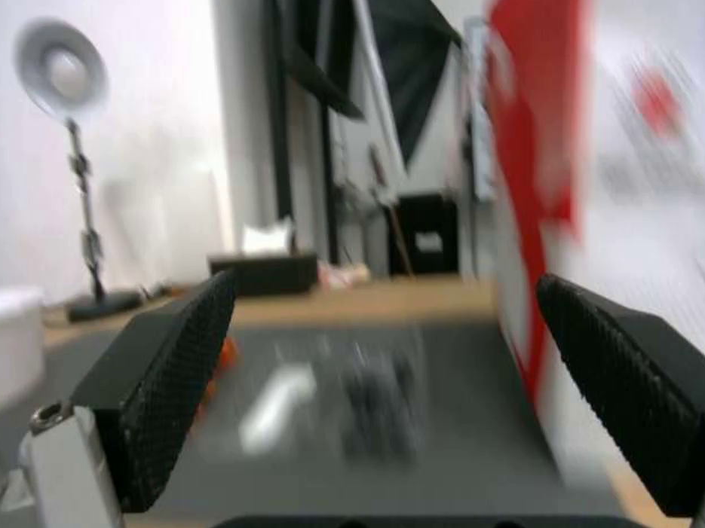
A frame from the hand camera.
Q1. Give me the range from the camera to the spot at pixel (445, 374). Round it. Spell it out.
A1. Sixteen inches.

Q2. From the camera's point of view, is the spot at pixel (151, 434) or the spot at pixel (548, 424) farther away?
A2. The spot at pixel (548, 424).

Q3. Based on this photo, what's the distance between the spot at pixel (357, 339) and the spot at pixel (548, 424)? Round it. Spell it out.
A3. Eleven inches.

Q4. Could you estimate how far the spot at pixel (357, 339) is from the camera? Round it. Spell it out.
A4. Twenty-one inches.

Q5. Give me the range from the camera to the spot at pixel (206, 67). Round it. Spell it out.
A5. Thirty-six inches.

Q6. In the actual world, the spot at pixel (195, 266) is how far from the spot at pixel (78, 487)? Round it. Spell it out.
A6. Thirty-eight inches.

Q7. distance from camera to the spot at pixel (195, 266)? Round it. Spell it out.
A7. Thirty-eight inches.

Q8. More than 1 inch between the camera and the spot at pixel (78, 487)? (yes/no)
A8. Yes.

